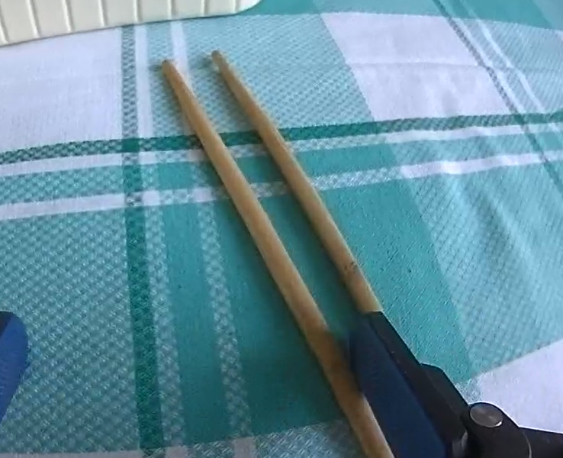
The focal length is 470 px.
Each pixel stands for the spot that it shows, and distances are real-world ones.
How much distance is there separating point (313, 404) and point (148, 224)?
0.070m

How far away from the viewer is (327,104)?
0.176 m

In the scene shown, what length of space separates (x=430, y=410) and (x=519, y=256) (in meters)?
0.094

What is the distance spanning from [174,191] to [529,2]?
28.9 centimetres

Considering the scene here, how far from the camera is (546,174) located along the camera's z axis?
179 millimetres

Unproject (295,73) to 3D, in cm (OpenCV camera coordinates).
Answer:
(0.7, -6.2, 18.3)

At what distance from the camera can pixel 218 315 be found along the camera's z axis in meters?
0.125

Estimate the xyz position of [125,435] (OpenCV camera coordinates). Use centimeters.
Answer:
(-3.5, 5.1, 10.2)

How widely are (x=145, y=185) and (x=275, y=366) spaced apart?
0.223 feet

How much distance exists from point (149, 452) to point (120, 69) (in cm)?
13.8

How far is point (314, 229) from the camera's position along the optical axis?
142 mm

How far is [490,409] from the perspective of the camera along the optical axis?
0.262 ft

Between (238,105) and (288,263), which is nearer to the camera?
(288,263)

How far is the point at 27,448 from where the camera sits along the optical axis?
9.5 centimetres

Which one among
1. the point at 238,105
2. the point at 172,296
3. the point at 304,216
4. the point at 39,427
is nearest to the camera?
the point at 39,427

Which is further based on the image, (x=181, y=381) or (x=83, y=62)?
(x=83, y=62)

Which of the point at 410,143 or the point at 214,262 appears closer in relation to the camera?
the point at 214,262

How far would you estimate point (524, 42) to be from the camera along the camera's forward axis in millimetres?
238

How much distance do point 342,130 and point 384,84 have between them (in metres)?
0.038

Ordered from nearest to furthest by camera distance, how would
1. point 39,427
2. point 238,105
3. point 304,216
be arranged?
point 39,427 < point 304,216 < point 238,105

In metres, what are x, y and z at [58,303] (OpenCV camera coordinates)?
(-0.060, 0.021, 0.117)

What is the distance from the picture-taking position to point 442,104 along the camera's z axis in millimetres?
190

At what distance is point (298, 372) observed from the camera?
0.393ft
